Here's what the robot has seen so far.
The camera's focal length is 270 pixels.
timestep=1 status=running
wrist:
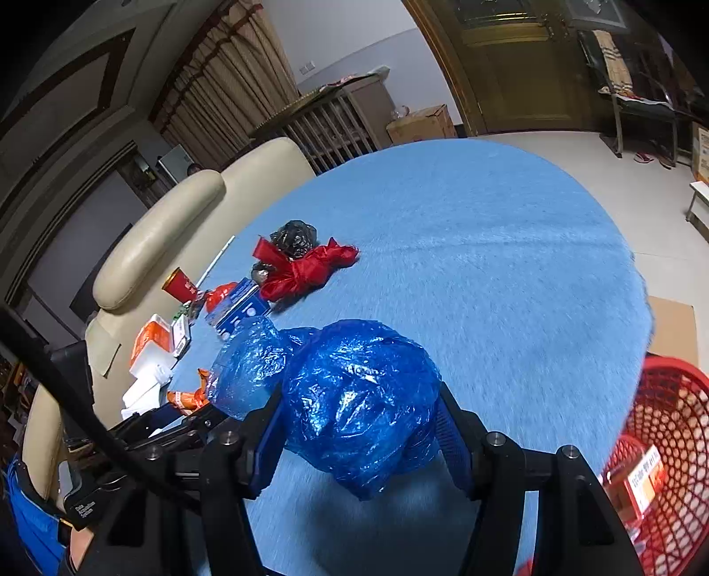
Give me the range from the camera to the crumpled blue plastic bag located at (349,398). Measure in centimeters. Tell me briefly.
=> 9.9 centimetres from the camera.
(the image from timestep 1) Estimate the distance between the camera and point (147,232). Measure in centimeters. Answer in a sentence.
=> It's 52.7 centimetres away.
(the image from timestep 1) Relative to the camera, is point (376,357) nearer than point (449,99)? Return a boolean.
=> true
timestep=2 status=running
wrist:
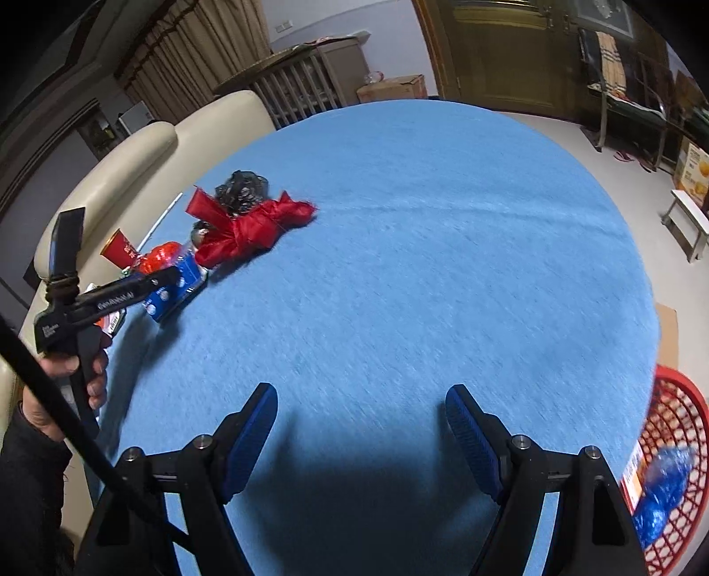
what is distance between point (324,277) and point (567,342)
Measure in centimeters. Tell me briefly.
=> Best guess: 17.5 centimetres.
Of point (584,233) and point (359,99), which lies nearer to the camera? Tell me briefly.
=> Point (584,233), I think.
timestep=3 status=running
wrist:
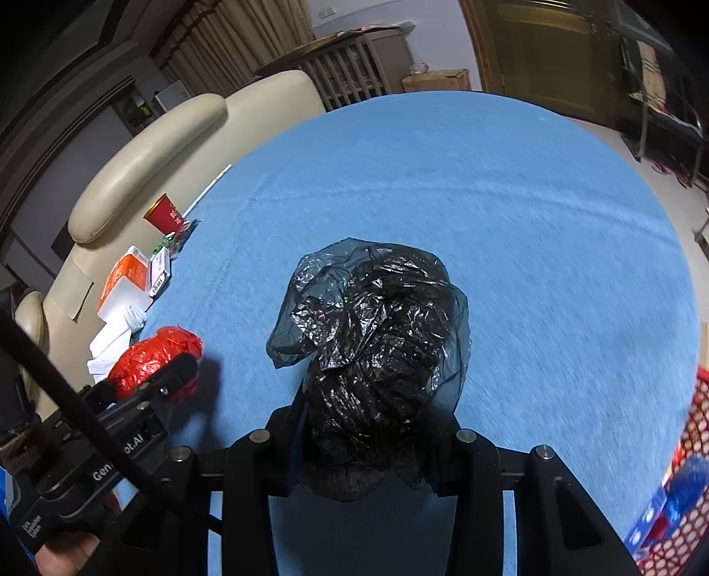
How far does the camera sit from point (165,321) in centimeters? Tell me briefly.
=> 29.0 centimetres from the camera.
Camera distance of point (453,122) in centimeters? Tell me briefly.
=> Looks like 31.3 centimetres.
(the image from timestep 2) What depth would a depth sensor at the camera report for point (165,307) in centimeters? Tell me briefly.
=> Roughly 23.8 centimetres from the viewpoint.
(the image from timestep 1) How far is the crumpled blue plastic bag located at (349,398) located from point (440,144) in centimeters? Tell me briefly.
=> Around 57.2 centimetres, point to point.
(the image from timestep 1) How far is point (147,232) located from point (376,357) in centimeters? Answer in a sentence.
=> The distance is about 72.7 centimetres.
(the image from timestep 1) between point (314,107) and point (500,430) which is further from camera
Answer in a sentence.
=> Point (314,107) is further.
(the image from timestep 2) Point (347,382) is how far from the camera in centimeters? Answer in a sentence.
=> I'd estimate 15.6 centimetres.
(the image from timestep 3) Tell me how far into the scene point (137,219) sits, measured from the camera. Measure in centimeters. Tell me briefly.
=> Looks like 45.7 centimetres.
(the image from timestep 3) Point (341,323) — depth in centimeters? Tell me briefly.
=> About 9.8 centimetres from the camera.
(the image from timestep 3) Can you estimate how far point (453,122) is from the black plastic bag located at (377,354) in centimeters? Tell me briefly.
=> ~39.3 centimetres
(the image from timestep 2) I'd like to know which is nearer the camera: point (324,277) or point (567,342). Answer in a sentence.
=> Point (567,342) is nearer the lens.
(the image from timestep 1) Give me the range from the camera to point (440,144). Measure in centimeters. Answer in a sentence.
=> The depth is 48.0 centimetres.
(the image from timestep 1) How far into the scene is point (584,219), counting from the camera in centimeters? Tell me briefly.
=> Depth: 20.0 centimetres.
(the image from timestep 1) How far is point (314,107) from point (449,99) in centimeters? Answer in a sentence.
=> That's roughly 114.6 centimetres.
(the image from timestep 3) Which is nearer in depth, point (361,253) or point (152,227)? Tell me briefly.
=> Looks like point (361,253).
